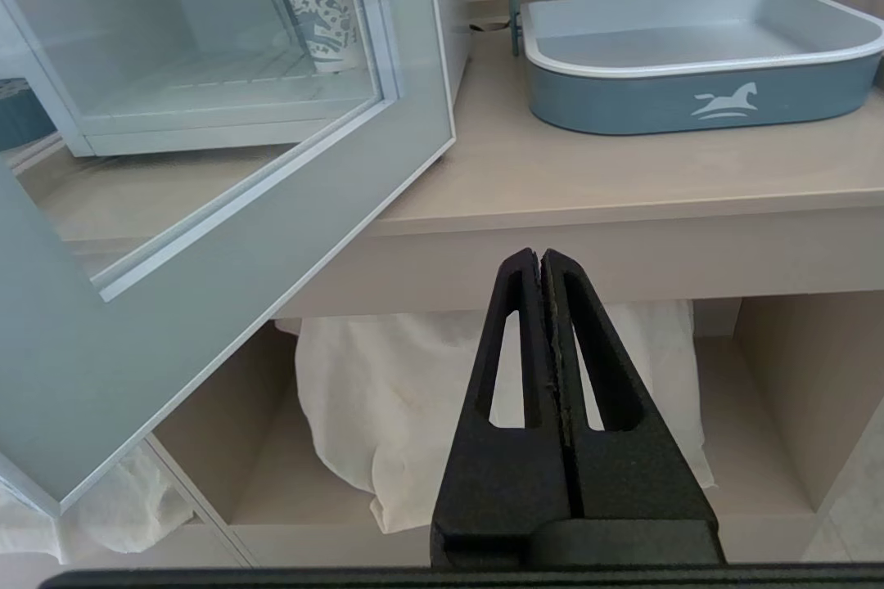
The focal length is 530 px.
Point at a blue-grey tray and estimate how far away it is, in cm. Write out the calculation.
Location: (690, 90)
Edges: (525, 67), (878, 67)
Size in pixels = 878 - 525 = 353 px
Actual size: about 31.5 cm
Depth = focal length * actual size / size in pixels = 530 * 31.5 / 353 = 47.3 cm
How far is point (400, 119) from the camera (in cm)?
40.7
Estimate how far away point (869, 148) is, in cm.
43.6
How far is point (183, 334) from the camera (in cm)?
25.0
